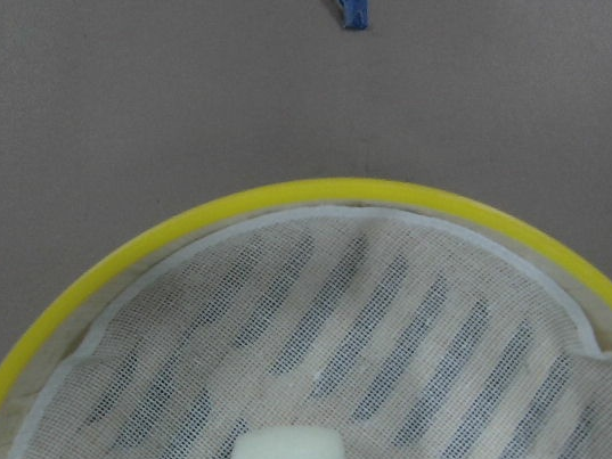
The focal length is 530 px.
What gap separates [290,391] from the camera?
17.6cm

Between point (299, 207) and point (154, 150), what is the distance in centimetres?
9.0

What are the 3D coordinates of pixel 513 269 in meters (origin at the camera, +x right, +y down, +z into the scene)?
(0.065, 0.012, 0.163)

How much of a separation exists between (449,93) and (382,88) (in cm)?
2.7

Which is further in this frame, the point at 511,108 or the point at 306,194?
the point at 511,108

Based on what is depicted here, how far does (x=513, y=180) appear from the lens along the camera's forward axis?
0.209 metres

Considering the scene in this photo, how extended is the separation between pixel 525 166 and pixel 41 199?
0.196 meters

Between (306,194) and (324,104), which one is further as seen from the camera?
(324,104)

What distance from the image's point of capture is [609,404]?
0.162 m

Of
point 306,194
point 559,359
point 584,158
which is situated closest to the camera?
point 306,194

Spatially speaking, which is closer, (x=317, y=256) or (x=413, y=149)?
(x=317, y=256)

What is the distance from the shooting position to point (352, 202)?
15.3 cm

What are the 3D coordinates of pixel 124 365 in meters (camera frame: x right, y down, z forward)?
(-0.059, 0.045, 0.173)

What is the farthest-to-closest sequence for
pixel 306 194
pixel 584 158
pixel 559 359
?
pixel 584 158 > pixel 559 359 > pixel 306 194

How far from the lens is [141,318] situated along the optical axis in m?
0.171

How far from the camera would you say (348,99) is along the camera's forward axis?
21.8cm

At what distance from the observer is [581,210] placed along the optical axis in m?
0.206

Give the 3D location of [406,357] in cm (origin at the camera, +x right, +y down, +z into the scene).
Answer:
(3.3, 4.3, 17.5)

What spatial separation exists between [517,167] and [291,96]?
9.6 centimetres

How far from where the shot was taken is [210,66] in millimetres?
223

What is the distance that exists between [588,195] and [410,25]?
9.9 cm

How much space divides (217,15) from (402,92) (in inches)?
3.33

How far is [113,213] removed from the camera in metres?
0.216
